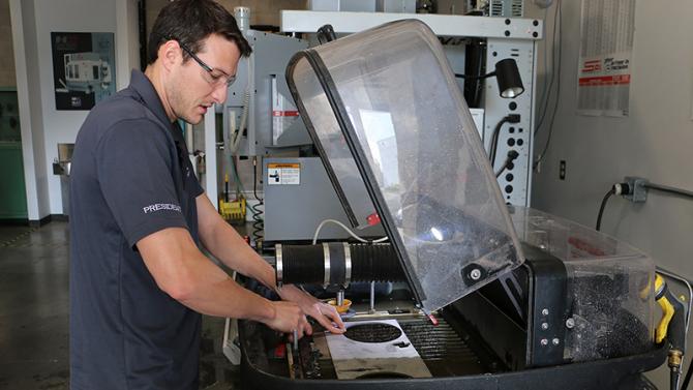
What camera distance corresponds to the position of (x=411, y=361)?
0.98 metres

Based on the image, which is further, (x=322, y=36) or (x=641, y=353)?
(x=322, y=36)

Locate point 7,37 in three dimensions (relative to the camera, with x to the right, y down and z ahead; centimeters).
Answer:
(-341, -158, 540)

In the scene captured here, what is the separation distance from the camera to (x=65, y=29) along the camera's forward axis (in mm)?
5078

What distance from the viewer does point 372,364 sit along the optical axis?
3.19 feet

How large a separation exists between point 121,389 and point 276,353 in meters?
0.29

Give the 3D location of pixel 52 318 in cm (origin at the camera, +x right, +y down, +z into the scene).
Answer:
(-169, 71, 308)

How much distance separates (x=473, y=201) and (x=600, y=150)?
6.13 feet

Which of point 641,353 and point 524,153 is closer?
point 641,353

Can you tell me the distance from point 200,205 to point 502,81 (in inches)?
48.4

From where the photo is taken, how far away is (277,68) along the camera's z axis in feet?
7.10

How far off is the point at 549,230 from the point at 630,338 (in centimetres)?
26

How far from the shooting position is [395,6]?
2.23m

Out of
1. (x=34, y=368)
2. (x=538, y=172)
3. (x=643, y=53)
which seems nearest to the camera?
(x=643, y=53)

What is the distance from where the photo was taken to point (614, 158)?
7.47 ft

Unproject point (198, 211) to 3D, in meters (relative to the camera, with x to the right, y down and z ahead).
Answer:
(-0.36, 0.04, 1.29)

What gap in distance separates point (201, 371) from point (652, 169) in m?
2.06

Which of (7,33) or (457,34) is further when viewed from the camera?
(7,33)

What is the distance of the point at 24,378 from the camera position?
2408 mm

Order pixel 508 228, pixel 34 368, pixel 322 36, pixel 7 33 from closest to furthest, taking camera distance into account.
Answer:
pixel 508 228, pixel 322 36, pixel 34 368, pixel 7 33

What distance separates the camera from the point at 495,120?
88.7 inches

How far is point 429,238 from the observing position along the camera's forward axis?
2.53 feet

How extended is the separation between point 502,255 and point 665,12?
163cm
